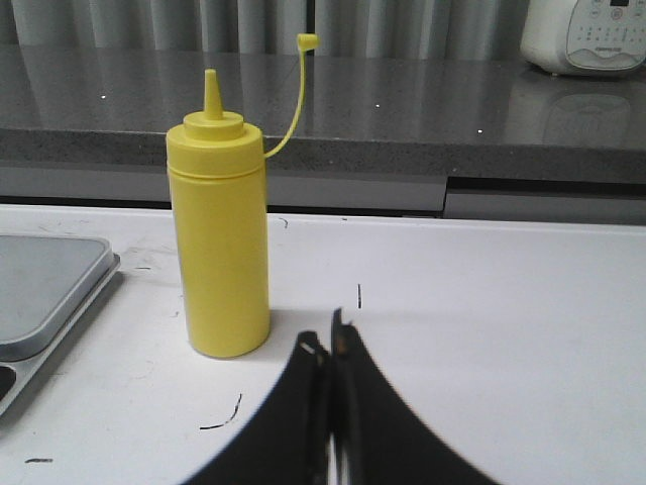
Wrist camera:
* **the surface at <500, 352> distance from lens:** 0.386 m
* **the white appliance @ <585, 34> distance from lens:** 0.829 m
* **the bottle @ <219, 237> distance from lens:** 0.325 m
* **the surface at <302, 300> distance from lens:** 0.443 m
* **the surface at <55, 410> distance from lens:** 0.324 m
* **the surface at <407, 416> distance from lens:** 0.077 m
